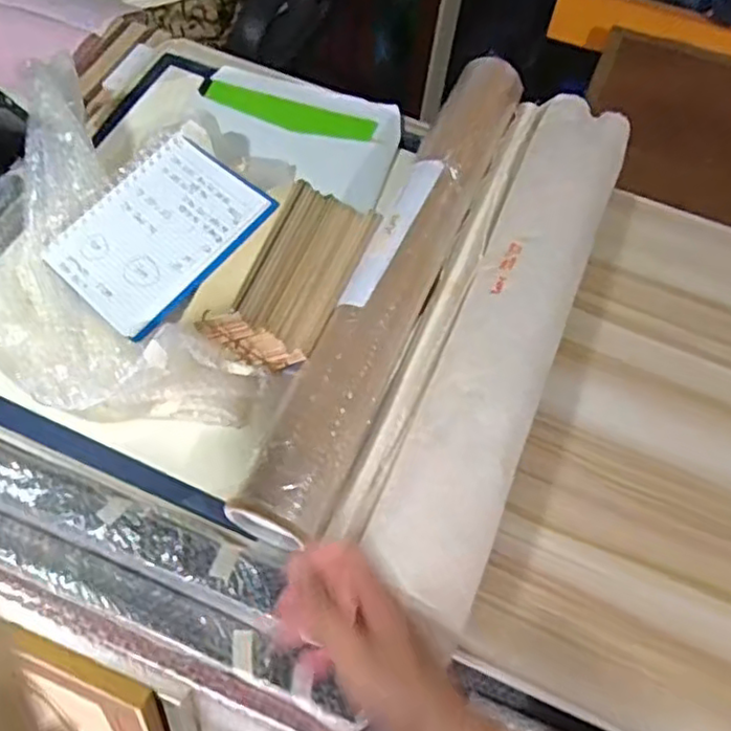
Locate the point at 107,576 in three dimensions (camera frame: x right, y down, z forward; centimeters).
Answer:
(-25.0, 20.5, 68.3)

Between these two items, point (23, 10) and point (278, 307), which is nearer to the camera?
point (278, 307)

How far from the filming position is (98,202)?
2.614 feet

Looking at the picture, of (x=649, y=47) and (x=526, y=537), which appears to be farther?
(x=649, y=47)

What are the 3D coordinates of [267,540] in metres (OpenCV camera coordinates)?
(-0.090, 0.161, 0.647)

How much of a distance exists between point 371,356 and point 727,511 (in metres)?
0.38

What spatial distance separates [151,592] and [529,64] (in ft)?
4.09

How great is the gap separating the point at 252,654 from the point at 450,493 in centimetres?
24.5

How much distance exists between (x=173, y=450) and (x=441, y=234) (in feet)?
1.22

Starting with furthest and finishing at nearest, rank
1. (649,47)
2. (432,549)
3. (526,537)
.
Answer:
(649,47), (526,537), (432,549)

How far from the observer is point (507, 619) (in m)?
0.63

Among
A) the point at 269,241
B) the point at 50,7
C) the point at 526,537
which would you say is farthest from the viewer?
the point at 50,7

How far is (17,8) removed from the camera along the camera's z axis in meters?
1.01

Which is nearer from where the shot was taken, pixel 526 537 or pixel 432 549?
pixel 432 549

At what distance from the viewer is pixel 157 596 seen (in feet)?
2.24

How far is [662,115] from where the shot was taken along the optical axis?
4.775 feet

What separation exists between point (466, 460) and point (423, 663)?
0.852 feet

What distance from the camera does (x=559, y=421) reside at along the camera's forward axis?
717mm

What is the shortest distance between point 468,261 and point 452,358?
0.485ft

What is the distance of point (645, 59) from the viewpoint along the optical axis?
1386 mm

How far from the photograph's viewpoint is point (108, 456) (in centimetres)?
70.2

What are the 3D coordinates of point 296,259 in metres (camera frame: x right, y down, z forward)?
(-0.073, -0.113, 0.746)

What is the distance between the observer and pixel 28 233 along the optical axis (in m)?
0.79
